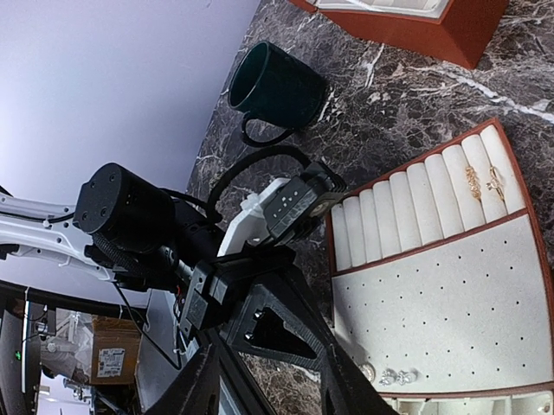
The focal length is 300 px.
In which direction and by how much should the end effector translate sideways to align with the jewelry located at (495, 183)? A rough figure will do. 125 mm to the right
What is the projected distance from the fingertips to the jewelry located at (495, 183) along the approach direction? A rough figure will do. About 62 mm
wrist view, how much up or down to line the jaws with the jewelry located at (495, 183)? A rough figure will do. 43 mm up
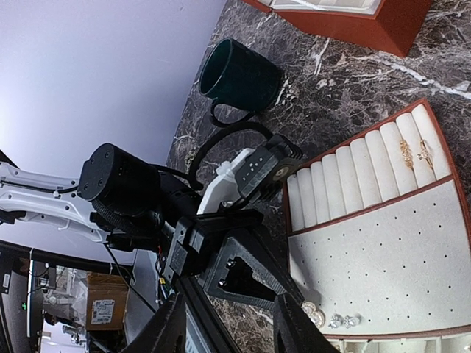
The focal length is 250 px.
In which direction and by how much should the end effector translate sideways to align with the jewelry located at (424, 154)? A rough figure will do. 127 mm to the right
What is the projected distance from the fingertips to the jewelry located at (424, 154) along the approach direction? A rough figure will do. About 62 mm
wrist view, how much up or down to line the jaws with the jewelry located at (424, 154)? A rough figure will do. 44 mm up
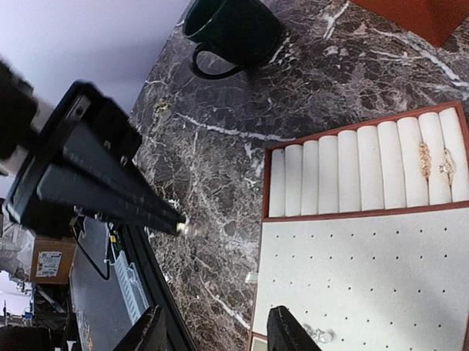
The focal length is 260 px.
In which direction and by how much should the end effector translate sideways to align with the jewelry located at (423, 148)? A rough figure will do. 120 mm to the right
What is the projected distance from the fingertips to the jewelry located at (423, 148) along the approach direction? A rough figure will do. About 55 mm
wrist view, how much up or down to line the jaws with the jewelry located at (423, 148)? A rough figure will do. 55 mm up
